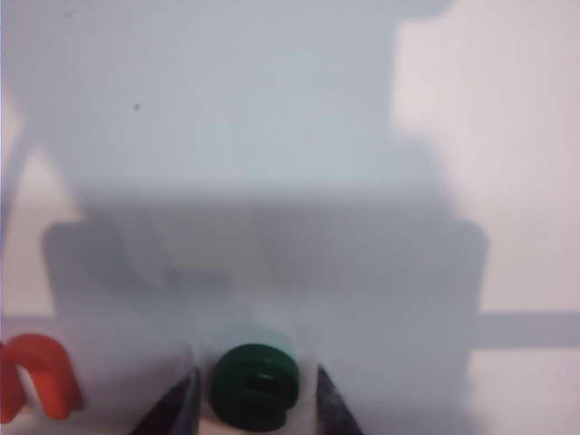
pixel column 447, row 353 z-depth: 10.8cm
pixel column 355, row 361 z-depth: 10.8cm
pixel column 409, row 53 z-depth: 8.3cm
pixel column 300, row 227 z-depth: 9.5cm
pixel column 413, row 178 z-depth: 9.1cm
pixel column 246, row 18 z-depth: 7.9cm
